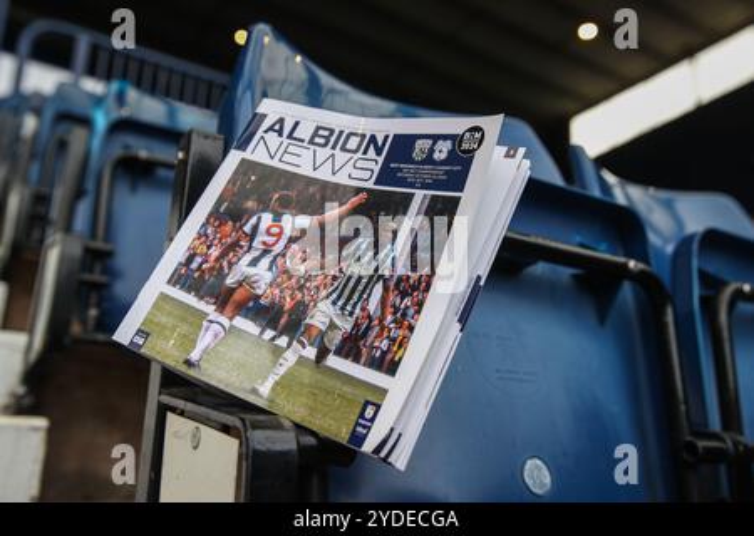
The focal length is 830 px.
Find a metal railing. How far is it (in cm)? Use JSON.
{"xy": [123, 64], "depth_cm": 299.7}
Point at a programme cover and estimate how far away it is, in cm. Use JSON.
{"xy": [319, 263], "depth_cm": 59.4}
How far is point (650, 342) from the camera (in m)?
0.887
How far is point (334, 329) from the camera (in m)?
0.566
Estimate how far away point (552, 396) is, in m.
0.784
